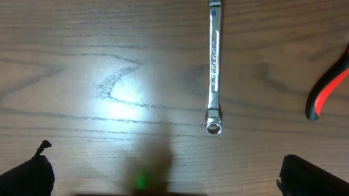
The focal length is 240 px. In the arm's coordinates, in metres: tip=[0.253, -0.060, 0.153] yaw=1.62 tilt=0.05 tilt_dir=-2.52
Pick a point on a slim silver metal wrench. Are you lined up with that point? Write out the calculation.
Slim silver metal wrench: at (214, 52)
Where the gripper would land: (170, 61)
Error right in the image ≈ 0.045 m
Error up in the image ≈ 0.012 m
Image right, in the arm's axes = (cos(yaw), sin(yaw)) = (cos(1.62), sin(1.62)) = (-0.049, 0.999)
Image up, in the arm's axes = (-sin(yaw), cos(yaw)) = (-0.999, -0.049)
Move = error right * image right + error up * image up = 0.045 * (-0.049, 0.999) + 0.012 * (-0.999, -0.049) = (-0.014, 0.044) m
Goal = tip + move = (0.253, -0.060) + (-0.014, 0.044) = (0.239, -0.016) m
Length of the move = sqrt((-0.014)^2 + 0.044^2) = 0.046 m
Lined up (within 0.02 m)? 0.046 >= 0.02, so no
